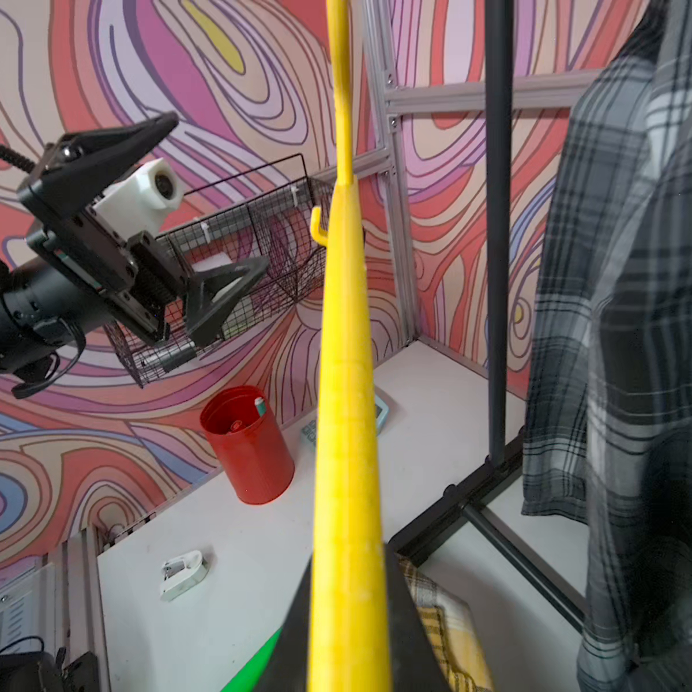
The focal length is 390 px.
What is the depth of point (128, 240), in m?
0.295
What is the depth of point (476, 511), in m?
0.529
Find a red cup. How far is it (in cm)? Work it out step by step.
Location: (254, 457)
Edges: (223, 390), (273, 499)
Apparent size = √((273 − 223)² + (499 − 390)²) = 120 px
True size ≈ 18.4 cm
Depth = focal length × true size / apparent size = 390 × 18.4 / 120 = 59.8 cm
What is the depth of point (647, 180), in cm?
23.4
